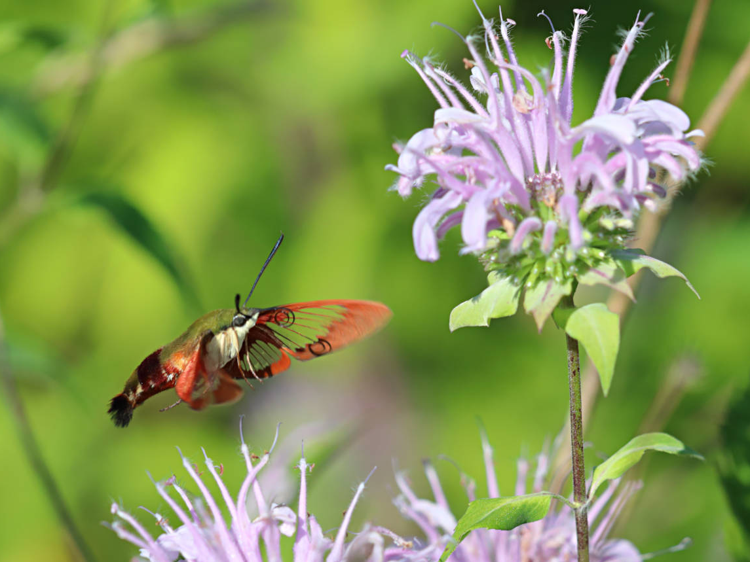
the hummingbird clearwing moth len = 4.9 centimetres
sensor-to-thin brown stem at [4, 367] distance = 28.6 centimetres
Euclidean the thin brown stem at [4, 367]–the hummingbird clearwing moth at [245, 349] = 6.6 centimetres
the hummingbird clearwing moth distance to camera = 24.6 centimetres
